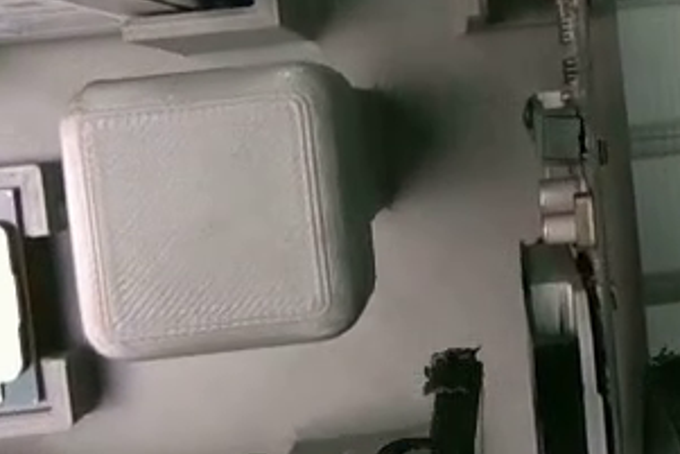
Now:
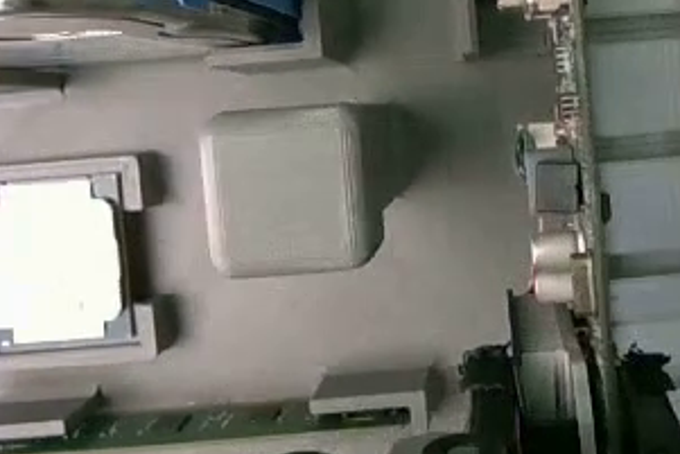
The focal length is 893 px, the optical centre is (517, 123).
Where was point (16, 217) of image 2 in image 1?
out of view
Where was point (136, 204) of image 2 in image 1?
[40, 227]
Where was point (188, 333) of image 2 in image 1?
[115, 392]
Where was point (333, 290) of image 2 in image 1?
[298, 328]
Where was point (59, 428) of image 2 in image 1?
out of view
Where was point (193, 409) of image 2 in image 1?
out of view
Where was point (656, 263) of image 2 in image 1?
out of view
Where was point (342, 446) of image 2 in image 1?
out of view
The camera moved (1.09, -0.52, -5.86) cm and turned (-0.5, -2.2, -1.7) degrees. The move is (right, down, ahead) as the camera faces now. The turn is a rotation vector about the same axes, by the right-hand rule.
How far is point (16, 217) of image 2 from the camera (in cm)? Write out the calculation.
In image 1: out of view, so can't triangulate
Depth ≈ 27.1 cm
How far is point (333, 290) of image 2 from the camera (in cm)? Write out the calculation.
In image 1: (298, 328)
Lens distortion: small
Corrected for the turn = (298, 328) rotated by (0.5, 2.2, 1.7) degrees = (329, 312)
Parallax in y = 312 − 290 = 22 px
Pixels from centre = 312 − 123 = 189 px
Depth = (focal length × move down − pixels from centre × move ahead) ÷ parallax = (893 × (-0.52) − 189 × (-5.86)) ÷ 22 = (-464.36 − (-1107.54)) ÷ 22 = 643.18 ÷ 22 = 29.2 cm
